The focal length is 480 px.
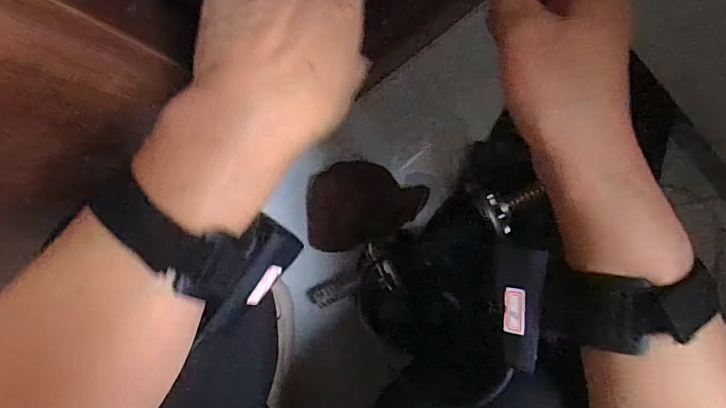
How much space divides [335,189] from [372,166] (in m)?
0.061

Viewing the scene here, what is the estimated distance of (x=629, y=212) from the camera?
0.713 ft

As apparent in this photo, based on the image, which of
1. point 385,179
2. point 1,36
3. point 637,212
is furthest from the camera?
point 385,179

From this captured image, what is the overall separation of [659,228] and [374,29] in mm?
482

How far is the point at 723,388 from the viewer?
0.213 meters

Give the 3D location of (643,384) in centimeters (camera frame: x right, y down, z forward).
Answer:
(12.8, 8.3, 21.9)

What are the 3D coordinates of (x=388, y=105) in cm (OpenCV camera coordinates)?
(3.4, -13.0, 63.1)

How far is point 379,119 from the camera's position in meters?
0.637

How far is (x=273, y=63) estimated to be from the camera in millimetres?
225

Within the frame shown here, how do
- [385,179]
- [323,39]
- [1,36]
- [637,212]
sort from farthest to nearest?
1. [385,179]
2. [323,39]
3. [637,212]
4. [1,36]

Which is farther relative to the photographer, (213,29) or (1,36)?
(213,29)

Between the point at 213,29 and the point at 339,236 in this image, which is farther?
the point at 339,236

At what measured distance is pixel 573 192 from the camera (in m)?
0.223

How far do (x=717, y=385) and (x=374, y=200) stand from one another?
0.452 metres

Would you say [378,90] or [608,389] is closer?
[608,389]

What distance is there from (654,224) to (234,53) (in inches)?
8.21

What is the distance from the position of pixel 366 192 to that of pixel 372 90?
13.5 cm

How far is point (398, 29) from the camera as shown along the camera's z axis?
2.007ft

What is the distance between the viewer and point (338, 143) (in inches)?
25.51

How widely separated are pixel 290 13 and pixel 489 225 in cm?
39.1

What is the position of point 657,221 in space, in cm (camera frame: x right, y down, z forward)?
(13.4, 0.8, 21.8)

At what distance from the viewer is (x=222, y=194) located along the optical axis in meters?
0.214

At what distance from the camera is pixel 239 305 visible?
1.288 feet
